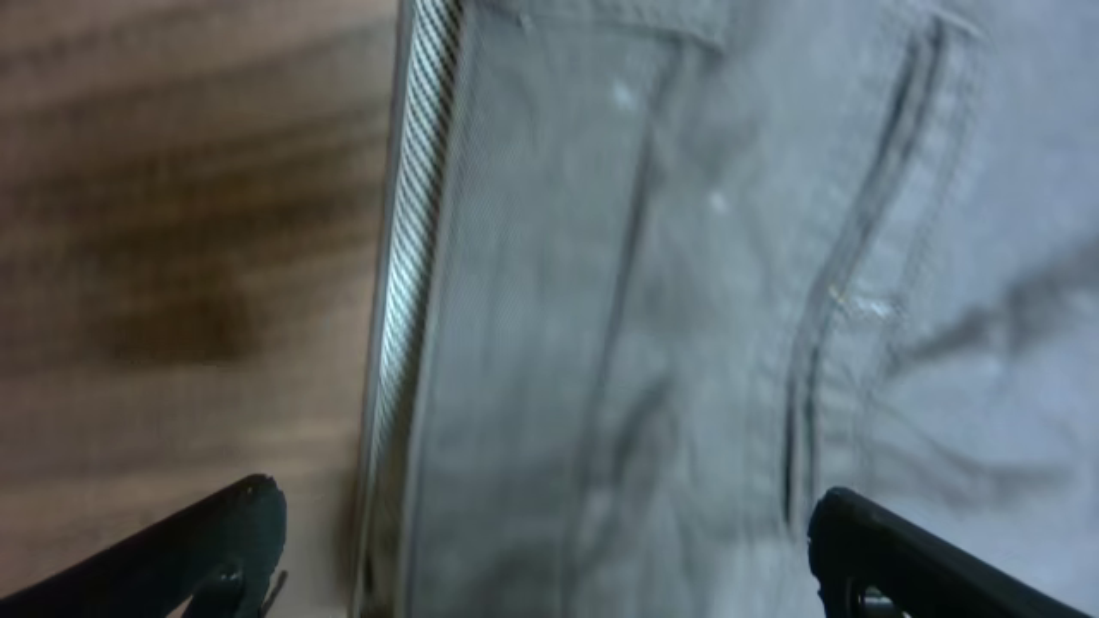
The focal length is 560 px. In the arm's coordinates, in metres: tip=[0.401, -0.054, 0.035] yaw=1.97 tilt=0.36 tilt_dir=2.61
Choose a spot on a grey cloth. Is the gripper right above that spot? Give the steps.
Grey cloth: at (765, 309)
Going straight down, the gripper lands at: (493, 400)
Gap right in the picture ≈ 0.077 m
Gap up in the picture ≈ 0.018 m
Picture right, in the arm's axes = (cos(yaw), sin(yaw)) = (cos(1.97), sin(1.97)) = (-0.389, 0.921)
Picture up, in the arm's axes = (-sin(yaw), cos(yaw)) = (-0.921, -0.389)
Move = gap right * picture right + gap up * picture up = 0.077 * (-0.389, 0.921) + 0.018 * (-0.921, -0.389) = (-0.047, 0.064) m
New position = tip + move = (0.401, -0.054) + (-0.047, 0.064) = (0.354, 0.010) m
Distance to move = sqrt((-0.047)^2 + 0.064^2) = 0.079 m
Lined up (within 0.02 m)? 0.079 >= 0.02, so no
